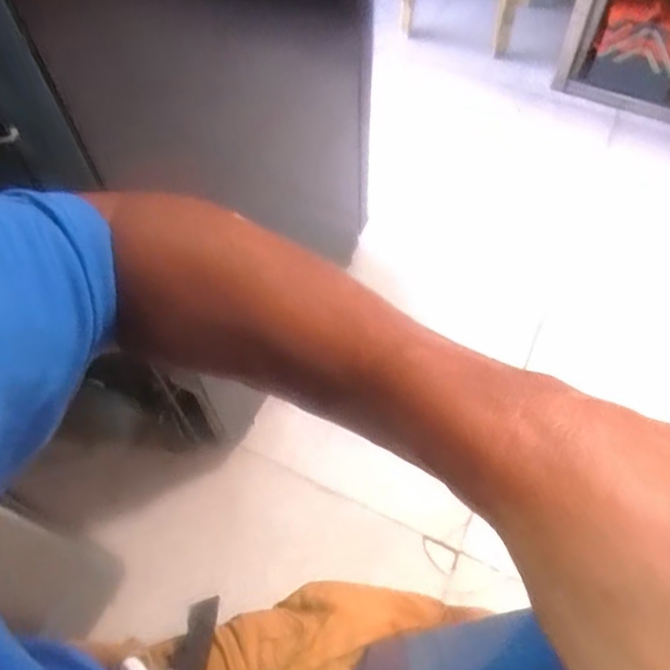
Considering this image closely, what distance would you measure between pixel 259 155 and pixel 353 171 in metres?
0.167

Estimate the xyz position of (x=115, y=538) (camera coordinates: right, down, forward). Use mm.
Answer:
(-364, 337, 1063)

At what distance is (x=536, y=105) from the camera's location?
1.440 metres

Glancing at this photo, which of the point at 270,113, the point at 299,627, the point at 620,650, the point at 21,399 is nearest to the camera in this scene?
the point at 620,650

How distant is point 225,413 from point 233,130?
486 millimetres

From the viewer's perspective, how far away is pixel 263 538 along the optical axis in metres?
1.044

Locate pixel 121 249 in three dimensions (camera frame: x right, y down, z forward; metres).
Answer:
(-0.087, -0.036, 0.256)

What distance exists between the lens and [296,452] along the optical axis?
1122 millimetres

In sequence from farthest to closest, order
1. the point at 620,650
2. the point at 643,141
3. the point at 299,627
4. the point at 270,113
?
the point at 643,141
the point at 270,113
the point at 299,627
the point at 620,650

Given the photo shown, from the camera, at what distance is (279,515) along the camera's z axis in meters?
1.050

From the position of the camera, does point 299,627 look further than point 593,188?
No

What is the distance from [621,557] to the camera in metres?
0.147

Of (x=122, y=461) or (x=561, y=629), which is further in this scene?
(x=122, y=461)

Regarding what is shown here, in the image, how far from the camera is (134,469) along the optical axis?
1128mm

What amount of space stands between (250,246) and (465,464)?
0.410 feet

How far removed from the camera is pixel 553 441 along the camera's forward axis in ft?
0.536

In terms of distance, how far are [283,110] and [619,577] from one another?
925 mm

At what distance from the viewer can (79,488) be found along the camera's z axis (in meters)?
1.108

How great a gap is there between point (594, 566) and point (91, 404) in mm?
1145

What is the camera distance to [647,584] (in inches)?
5.69

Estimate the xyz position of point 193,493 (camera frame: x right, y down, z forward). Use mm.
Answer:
(-243, 273, 1090)

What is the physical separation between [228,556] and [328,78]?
2.572 feet

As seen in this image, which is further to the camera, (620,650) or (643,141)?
(643,141)
